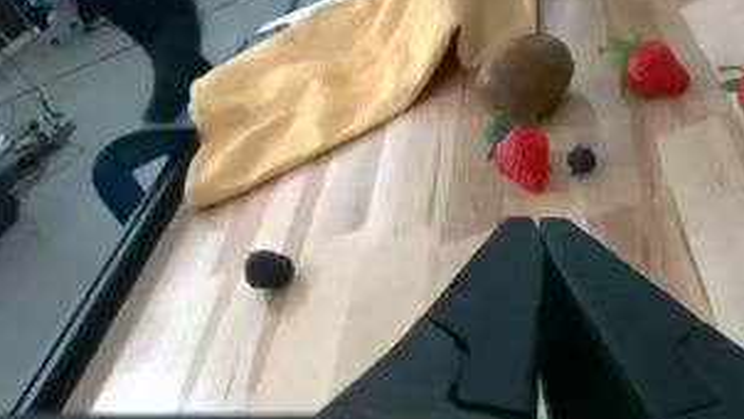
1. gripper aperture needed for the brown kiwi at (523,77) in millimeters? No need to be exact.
60 mm
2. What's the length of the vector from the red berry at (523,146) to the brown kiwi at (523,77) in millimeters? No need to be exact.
67 mm
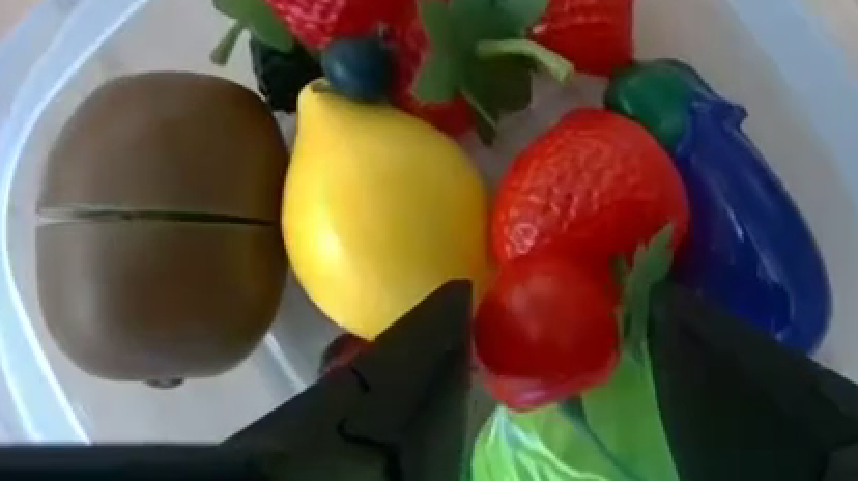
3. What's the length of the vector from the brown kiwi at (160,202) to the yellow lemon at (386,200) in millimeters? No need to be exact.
42 mm
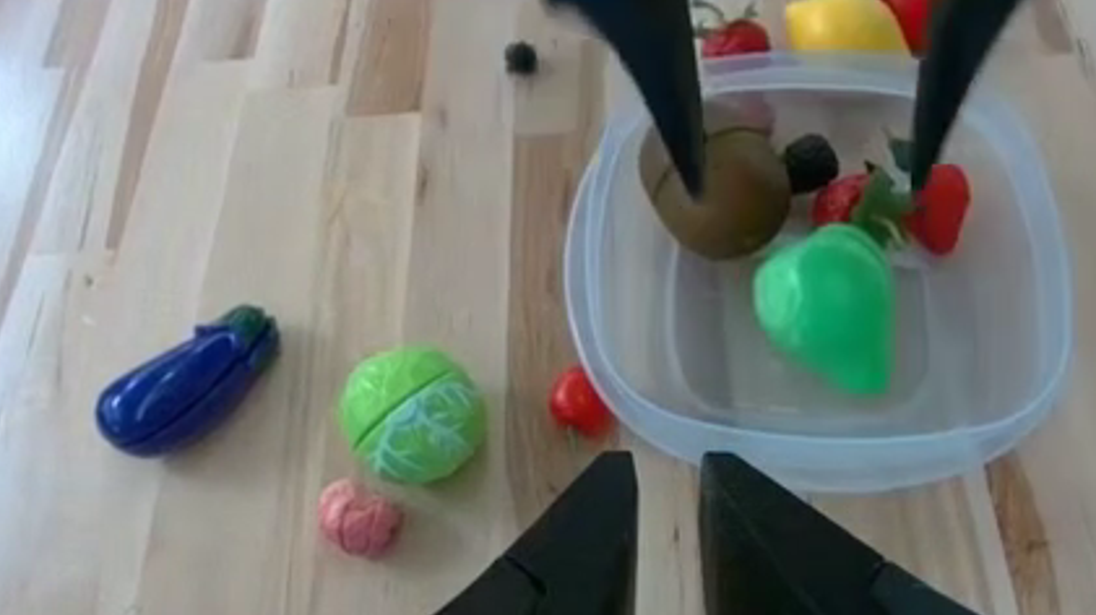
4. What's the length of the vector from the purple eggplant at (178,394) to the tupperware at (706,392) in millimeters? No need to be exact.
198 mm
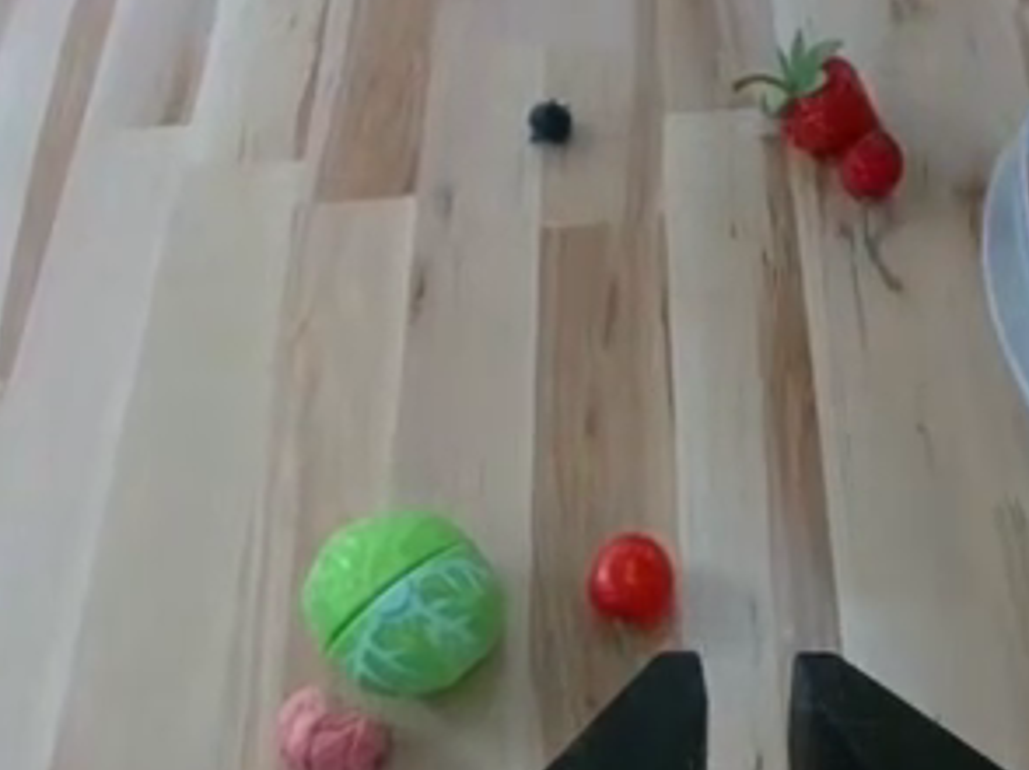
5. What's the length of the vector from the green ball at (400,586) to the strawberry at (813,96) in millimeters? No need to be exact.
216 mm
